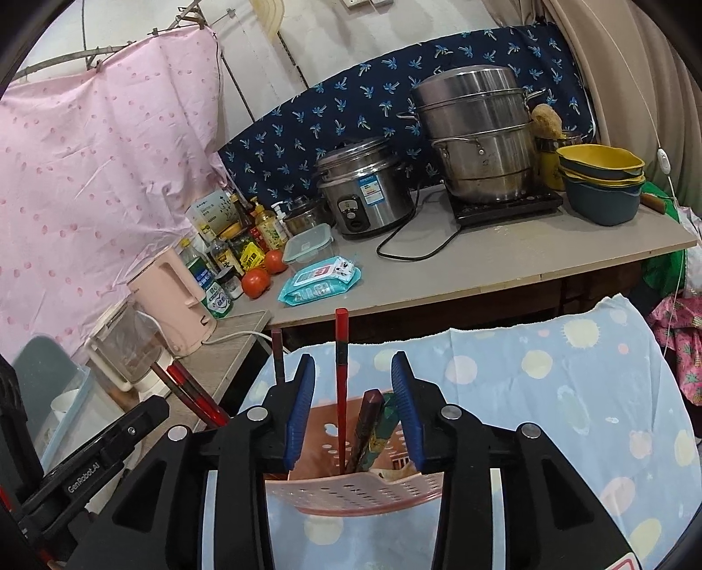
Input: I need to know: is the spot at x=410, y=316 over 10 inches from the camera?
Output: Yes.
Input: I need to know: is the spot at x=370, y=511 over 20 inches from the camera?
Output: No.
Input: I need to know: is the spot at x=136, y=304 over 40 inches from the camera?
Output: No.
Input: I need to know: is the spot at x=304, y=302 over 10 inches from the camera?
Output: Yes.
